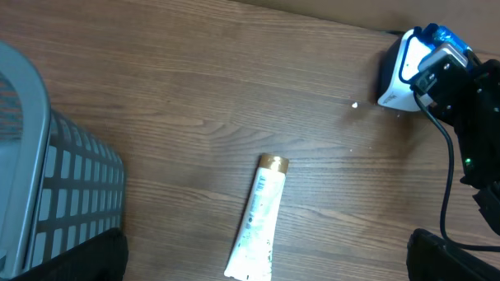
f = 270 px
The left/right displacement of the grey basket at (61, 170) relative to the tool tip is 18.3 cm left.
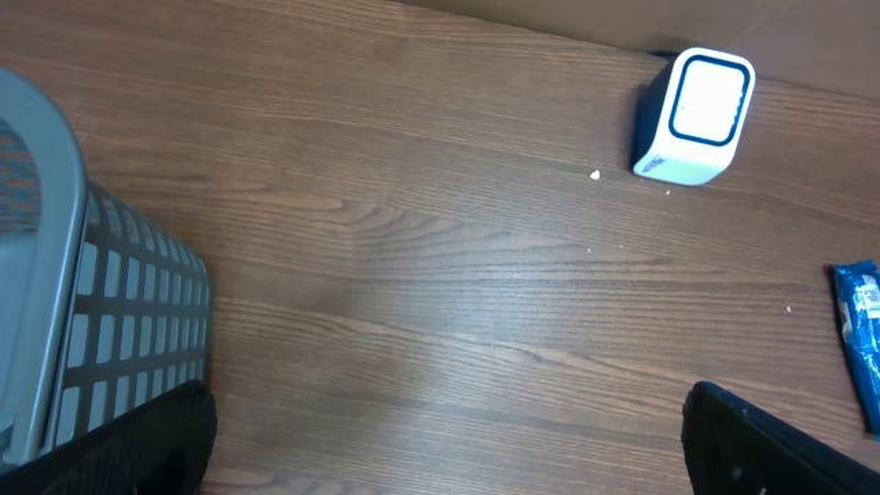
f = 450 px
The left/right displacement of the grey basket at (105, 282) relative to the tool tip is 18.3 cm left.
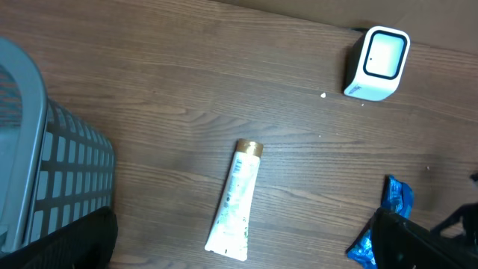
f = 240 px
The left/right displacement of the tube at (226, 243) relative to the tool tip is 2.4 cm left.
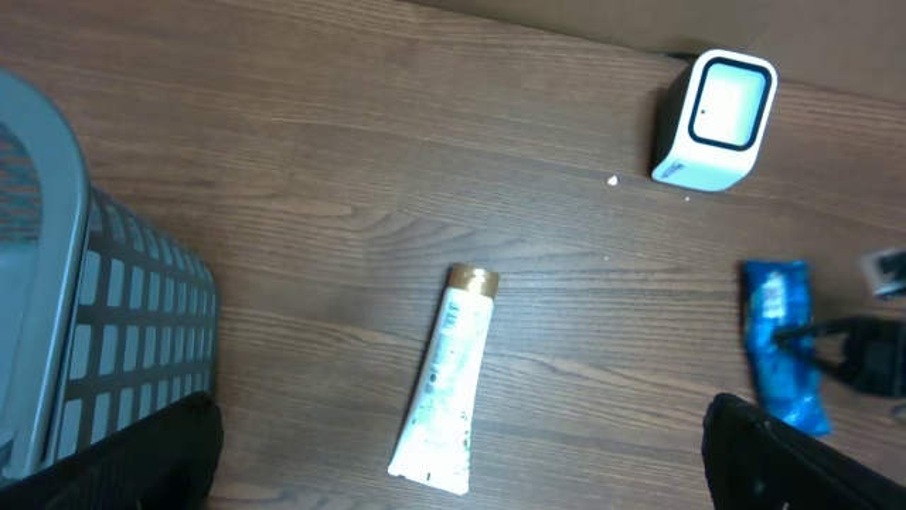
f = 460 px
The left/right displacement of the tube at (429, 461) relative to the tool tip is 2.4 cm left.
